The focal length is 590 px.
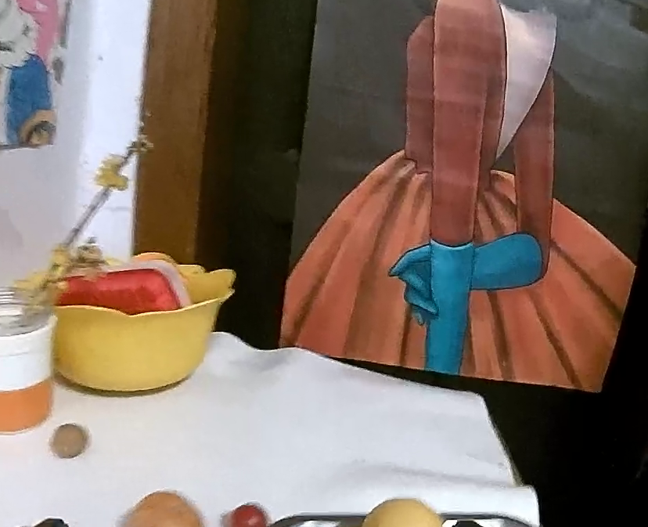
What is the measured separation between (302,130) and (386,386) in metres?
0.420

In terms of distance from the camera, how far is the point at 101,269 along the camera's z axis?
1.672 feet

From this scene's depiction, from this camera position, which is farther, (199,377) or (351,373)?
(351,373)

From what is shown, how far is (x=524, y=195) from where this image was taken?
2.938 ft

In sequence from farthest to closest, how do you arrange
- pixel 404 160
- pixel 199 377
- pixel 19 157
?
1. pixel 404 160
2. pixel 199 377
3. pixel 19 157

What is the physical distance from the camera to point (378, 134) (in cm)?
87.0

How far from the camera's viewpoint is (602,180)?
2.930 ft

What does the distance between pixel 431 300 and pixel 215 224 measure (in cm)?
36.4

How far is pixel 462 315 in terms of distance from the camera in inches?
36.62

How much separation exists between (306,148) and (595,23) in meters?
0.540

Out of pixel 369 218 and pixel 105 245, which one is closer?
pixel 105 245

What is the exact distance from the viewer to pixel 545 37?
2.774ft

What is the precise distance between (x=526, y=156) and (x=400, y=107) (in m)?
0.213

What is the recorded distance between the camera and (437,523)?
30.9 cm

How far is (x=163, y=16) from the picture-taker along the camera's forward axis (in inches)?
24.50

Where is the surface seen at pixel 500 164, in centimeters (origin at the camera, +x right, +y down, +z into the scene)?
(27.8, -16.4, 88.3)

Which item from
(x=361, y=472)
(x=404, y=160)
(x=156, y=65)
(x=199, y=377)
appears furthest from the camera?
(x=404, y=160)

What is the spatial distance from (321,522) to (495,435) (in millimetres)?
265

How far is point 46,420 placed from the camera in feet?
1.469

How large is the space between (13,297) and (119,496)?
196 mm

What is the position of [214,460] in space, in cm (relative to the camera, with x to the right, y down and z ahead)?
(-8.6, 15.5, 43.5)

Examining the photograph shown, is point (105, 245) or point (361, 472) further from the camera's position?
point (105, 245)

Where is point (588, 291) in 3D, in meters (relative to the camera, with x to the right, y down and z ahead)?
(0.457, 0.030, 0.930)
